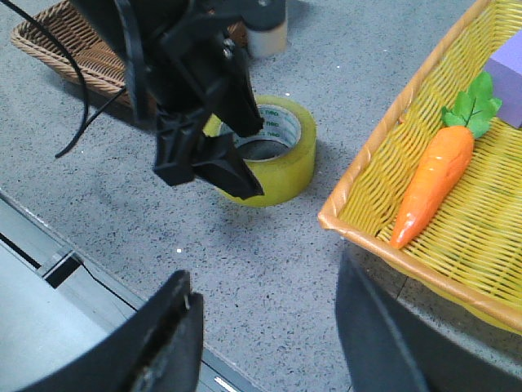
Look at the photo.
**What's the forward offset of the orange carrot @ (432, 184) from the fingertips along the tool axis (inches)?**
8.9 in more.

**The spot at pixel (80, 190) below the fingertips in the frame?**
No.

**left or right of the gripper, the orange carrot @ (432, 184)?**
Pretty sure it's right.

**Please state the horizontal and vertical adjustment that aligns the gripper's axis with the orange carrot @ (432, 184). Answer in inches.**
Shift 5.6 in to the right and 1.9 in down.

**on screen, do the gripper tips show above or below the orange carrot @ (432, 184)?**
In the shot, the gripper tips are below the orange carrot @ (432, 184).

